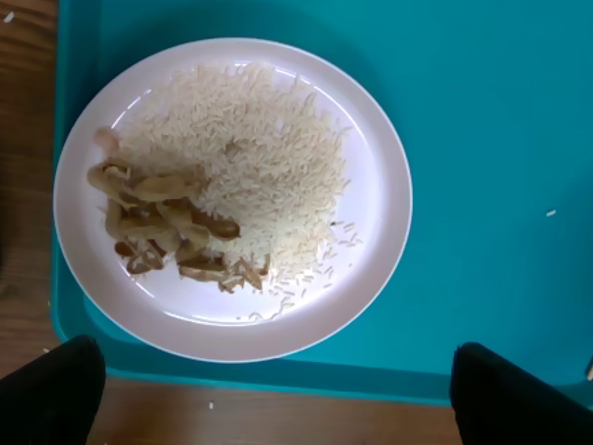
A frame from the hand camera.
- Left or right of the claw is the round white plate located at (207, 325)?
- To line up with the round white plate located at (207, 325), the gripper must shift left.
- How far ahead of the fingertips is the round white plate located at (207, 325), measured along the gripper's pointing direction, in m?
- Along the gripper's pointing direction, the round white plate located at (207, 325) lies ahead of the fingertips by 0.138 m.
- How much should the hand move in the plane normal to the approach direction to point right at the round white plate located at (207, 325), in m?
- The sideways and vertical offset from the gripper's axis to the round white plate located at (207, 325) is 0.044 m left and 0.113 m down.
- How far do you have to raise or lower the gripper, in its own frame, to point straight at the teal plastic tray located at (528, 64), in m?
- The up/down offset of the teal plastic tray located at (528, 64) from the tool axis, in the gripper's own frame, is 0.039 m up.
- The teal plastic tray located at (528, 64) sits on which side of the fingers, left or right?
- The teal plastic tray located at (528, 64) is positioned to the gripper's right.
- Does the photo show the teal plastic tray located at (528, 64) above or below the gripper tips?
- In the photo, the teal plastic tray located at (528, 64) is above the gripper tips.
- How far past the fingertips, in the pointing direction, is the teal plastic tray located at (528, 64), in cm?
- In the gripper's forward direction, the gap from the tips to the teal plastic tray located at (528, 64) measures 16.7 cm.
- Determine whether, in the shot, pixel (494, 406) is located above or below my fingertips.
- In the shot, pixel (494, 406) is below the fingertips.
